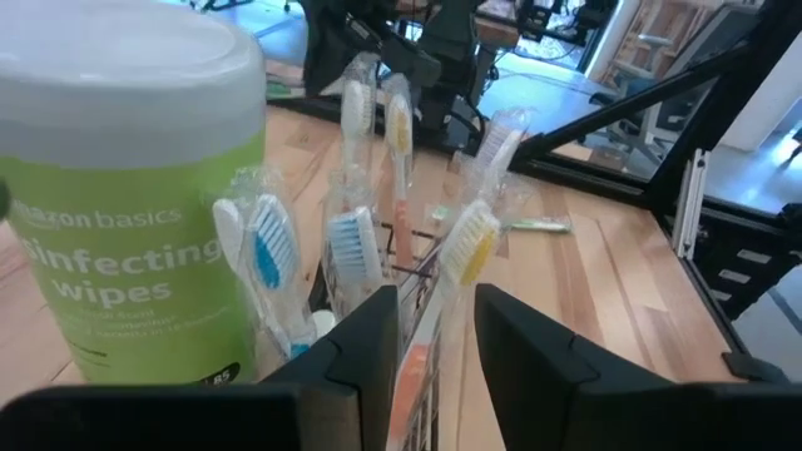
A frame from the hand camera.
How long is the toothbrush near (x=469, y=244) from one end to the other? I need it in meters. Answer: About 0.029 meters.
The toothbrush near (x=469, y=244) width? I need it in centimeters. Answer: About 1.6 centimeters.
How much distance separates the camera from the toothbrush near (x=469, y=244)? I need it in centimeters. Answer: About 14.1 centimeters.
